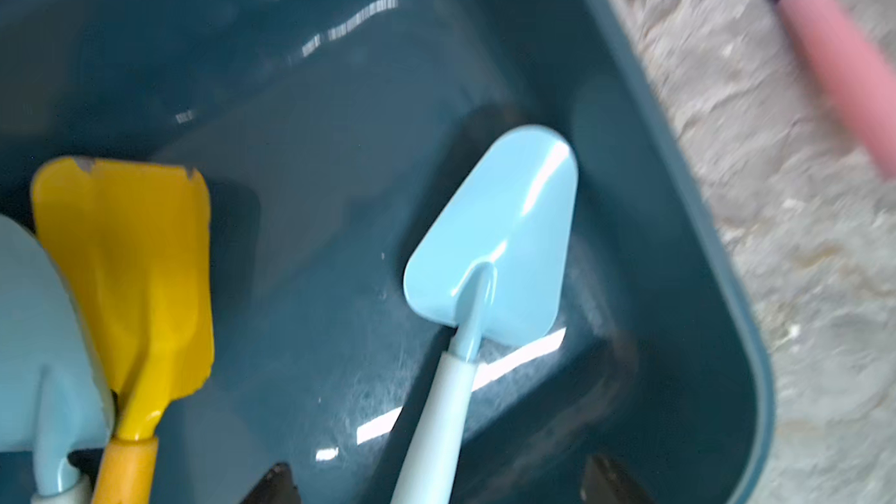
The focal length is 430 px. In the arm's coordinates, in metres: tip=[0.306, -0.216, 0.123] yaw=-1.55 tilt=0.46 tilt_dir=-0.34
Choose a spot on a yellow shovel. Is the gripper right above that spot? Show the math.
Yellow shovel: pixel (122, 217)
Going straight down, the gripper lands at: (405, 339)
Offset right in the image: about -0.100 m
Offset up in the image: about 0.052 m
Image right, in the arm's axes = (cos(yaw), sin(yaw)) = (cos(-1.55), sin(-1.55)) = (0.021, -1.000)
Image up, in the arm's axes = (-sin(yaw), cos(yaw)) = (1.000, 0.021)
Move = offset right * image right + offset up * image up = -0.100 * (0.021, -1.000) + 0.052 * (1.000, 0.021) = (0.050, 0.101) m
Goal = tip + move = (0.306, -0.216) + (0.050, 0.101) = (0.356, -0.115) m
Distance to move = sqrt(0.050^2 + 0.101^2) = 0.113 m
Lined up (within 0.02 m)? 0.113 >= 0.02, so no
